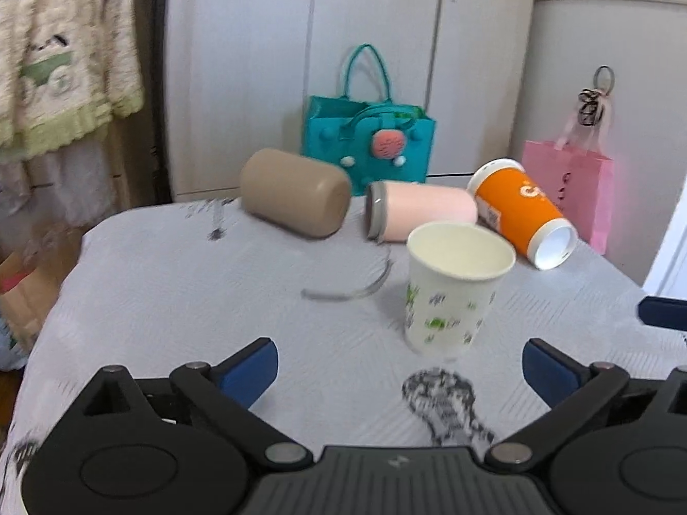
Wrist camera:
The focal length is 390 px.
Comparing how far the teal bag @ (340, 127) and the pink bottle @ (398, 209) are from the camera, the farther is the teal bag.
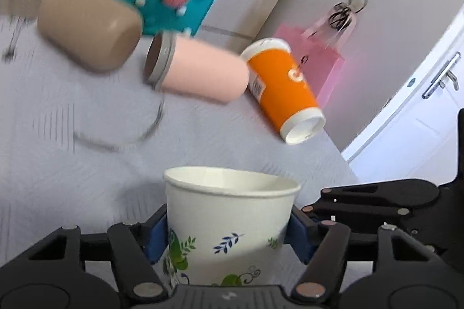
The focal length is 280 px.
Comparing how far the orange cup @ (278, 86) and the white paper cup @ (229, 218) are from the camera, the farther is the orange cup.
